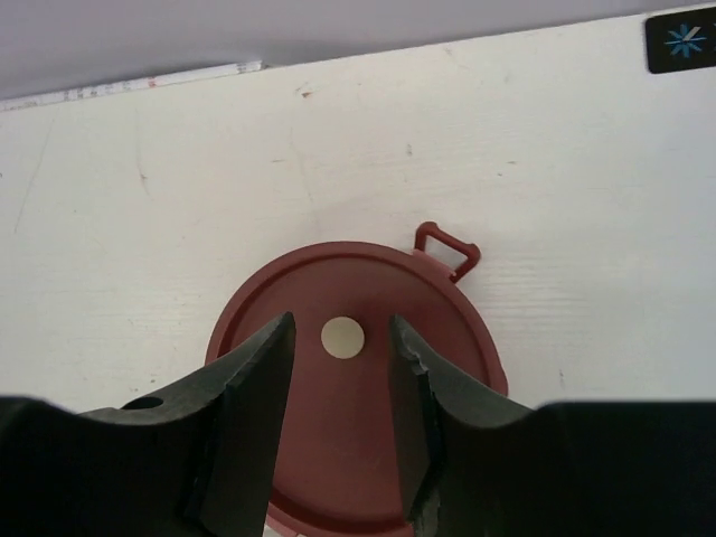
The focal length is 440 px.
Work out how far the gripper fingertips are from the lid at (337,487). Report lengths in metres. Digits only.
0.114
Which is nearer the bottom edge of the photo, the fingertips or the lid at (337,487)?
the lid at (337,487)
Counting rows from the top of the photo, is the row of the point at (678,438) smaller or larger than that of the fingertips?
larger
